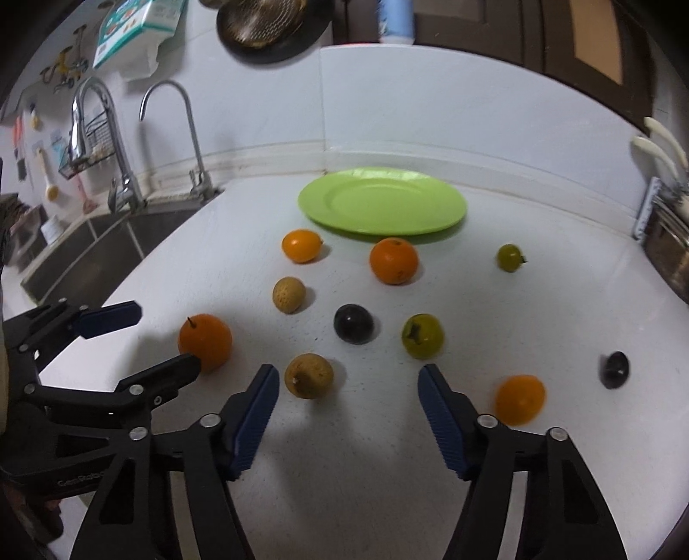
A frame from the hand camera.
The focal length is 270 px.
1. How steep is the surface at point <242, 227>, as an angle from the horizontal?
0°
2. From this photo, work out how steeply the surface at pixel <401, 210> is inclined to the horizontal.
1°
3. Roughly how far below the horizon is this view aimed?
41°
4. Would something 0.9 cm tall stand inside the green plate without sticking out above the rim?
yes
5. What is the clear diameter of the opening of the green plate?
19.4 cm
